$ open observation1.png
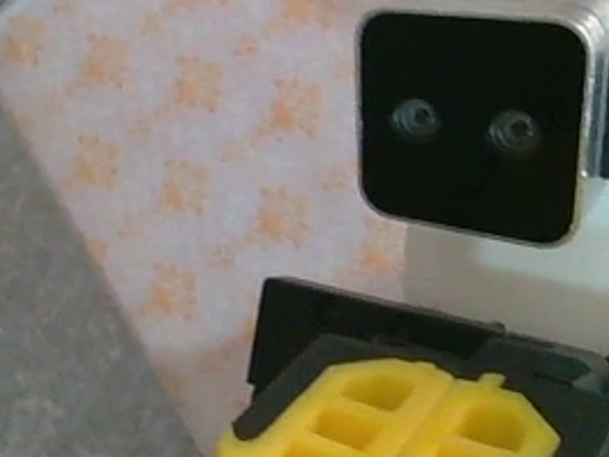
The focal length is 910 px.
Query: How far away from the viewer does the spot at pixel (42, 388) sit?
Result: 24.9 inches
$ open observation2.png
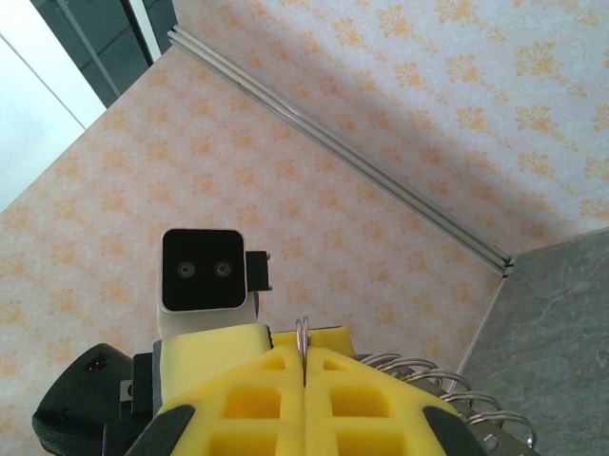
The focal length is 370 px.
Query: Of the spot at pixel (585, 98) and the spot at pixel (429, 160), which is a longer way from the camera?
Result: The spot at pixel (429, 160)
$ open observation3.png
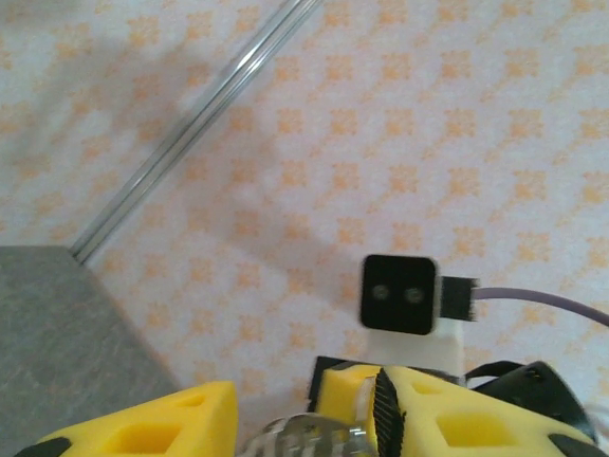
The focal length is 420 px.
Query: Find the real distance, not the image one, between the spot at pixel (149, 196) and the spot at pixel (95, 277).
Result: 7.7 inches
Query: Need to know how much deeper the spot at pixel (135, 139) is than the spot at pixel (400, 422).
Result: 25.1 inches
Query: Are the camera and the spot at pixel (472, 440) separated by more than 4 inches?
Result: No
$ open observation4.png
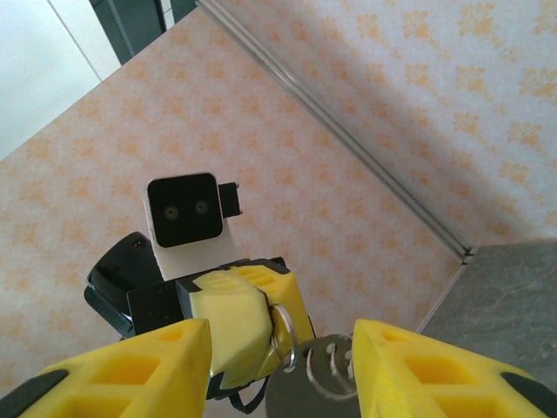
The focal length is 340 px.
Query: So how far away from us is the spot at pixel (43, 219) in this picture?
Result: 29.0 inches
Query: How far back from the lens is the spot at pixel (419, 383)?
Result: 2.4 inches
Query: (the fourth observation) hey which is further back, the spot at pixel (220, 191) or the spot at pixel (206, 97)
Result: The spot at pixel (206, 97)
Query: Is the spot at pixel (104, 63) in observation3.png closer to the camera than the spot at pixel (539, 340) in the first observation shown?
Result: No
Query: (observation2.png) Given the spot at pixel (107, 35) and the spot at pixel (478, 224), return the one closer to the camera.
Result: The spot at pixel (478, 224)
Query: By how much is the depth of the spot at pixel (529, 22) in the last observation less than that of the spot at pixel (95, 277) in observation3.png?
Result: 15.5 inches
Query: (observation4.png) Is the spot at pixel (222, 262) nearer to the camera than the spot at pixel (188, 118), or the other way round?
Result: The spot at pixel (222, 262)
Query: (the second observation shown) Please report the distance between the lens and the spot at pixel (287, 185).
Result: 33.7 inches
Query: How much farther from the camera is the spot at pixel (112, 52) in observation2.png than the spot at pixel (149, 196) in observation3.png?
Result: 70.7 inches
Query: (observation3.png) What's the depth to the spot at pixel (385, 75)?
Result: 27.7 inches
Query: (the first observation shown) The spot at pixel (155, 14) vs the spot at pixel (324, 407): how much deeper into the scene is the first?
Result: 26.2 inches
